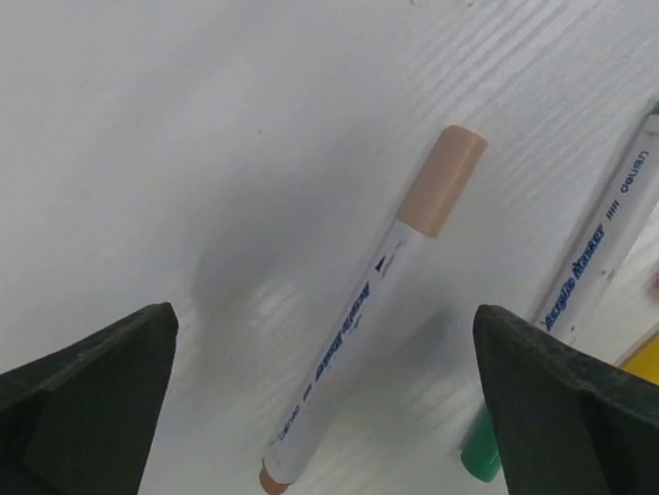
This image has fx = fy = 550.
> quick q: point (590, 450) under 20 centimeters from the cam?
Yes.
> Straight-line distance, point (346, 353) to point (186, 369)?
5.1 centimeters.
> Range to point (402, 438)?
17.2 centimeters.
